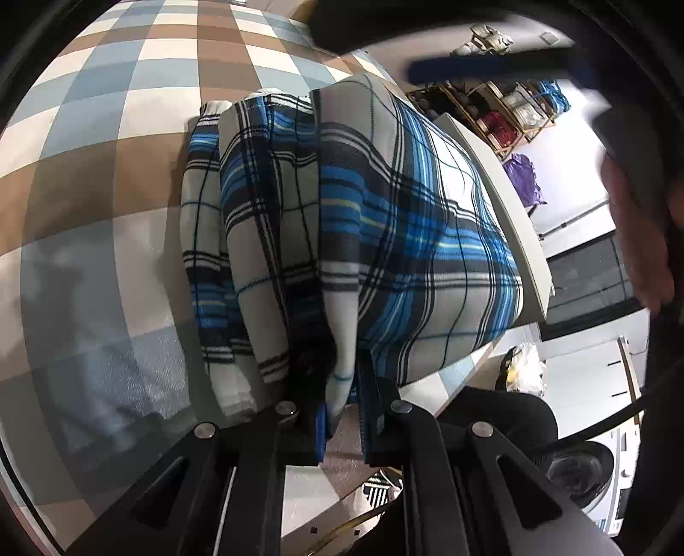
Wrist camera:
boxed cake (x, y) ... Boxed cake not visible.
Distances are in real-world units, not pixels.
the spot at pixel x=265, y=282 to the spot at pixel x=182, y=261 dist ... 0.05 m.
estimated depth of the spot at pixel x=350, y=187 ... 0.08 m.
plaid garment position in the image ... x=342, y=223
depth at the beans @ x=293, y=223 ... No beans in this image.
